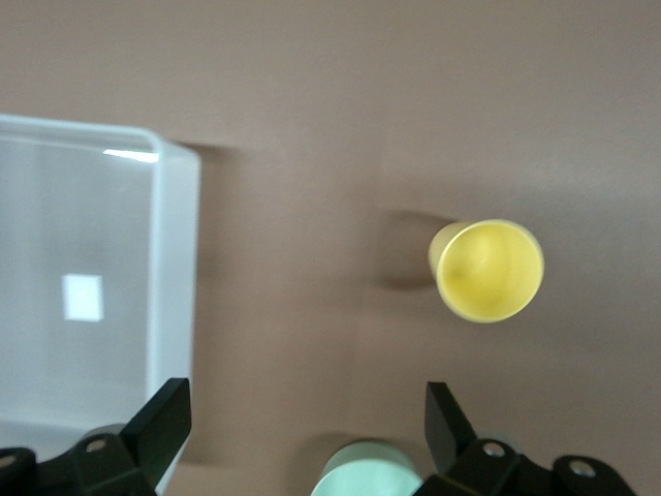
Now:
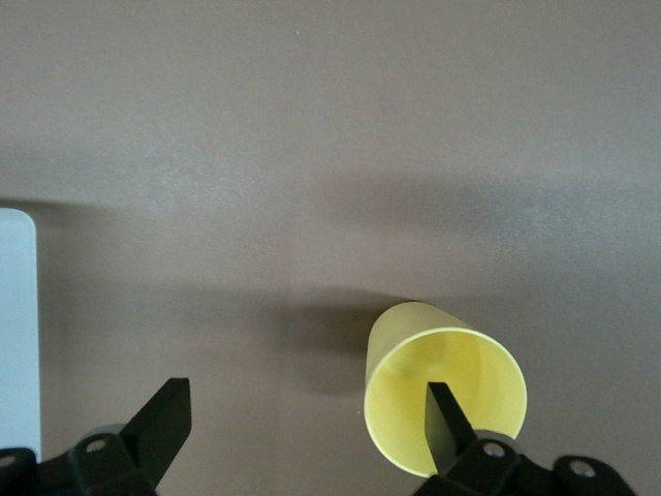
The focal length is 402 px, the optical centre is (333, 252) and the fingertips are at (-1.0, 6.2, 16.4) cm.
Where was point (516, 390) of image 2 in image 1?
[534, 264]
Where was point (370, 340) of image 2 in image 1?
[429, 255]
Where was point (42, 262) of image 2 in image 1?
[201, 189]
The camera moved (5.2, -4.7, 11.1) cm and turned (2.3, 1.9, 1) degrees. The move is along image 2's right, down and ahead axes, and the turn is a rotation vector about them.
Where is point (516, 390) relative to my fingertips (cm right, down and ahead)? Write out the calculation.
In image 1: (534, 264)
Lens distortion: small
With the camera's turn undone = (534, 264) rotated by (-2.3, -1.9, -1) degrees = (518, 277)
Parallax in y = 277 - 390 = -113 px
Pixels from centre = 277 - 252 = 25 px
Depth = (focal length * move down - pixels from centre * move ahead) / parallax = (402 * (-4.7) - 25 * 11.1) / (-113) = (-1889.4 - 277.5) / (-113) = -2166.9 / (-113) = 19.2 cm
Right of the camera = (x - centre x) * depth / focal length = (516 - 333) * 19.2 / 402 = 8.7 cm
Down from the camera = (y - centre y) * depth / focal length = (390 - 252) * 19.2 / 402 = 6.6 cm
Offset = (right, down, depth) - fingertips = (8.7, 6.6, 19.2) - (-1.0, 6.2, 16.4) = (9.7, 0.4, 2.8) cm
Would closing now pinch that exact spot? no
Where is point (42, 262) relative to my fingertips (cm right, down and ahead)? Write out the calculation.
In image 1: (201, 189)
Lens distortion: small
With the camera's turn undone = (201, 189) rotated by (-2.3, -1.9, -1) degrees = (186, 207)
Parallax in x = 186 - 42 = 144 px
Pixels from centre = 186 - 333 = -147 px
Depth = (focal length * move right - pixels from centre * move ahead) / parallax = (402 * 5.2 - (-147) * 11.1) / 144 = (2090.4 - (-1631.7)) / 144 = 3722.1 / 144 = 25.8 cm
Right of the camera ~ -18.9 cm
Down from the camera ~ 0.7 cm
Offset = (right, down, depth) - fingertips = (-18.9, 0.7, 25.8) - (-1.0, 6.2, 16.4) = (-17.9, -5.5, 9.4) cm
Would closing now pinch that exact spot? no
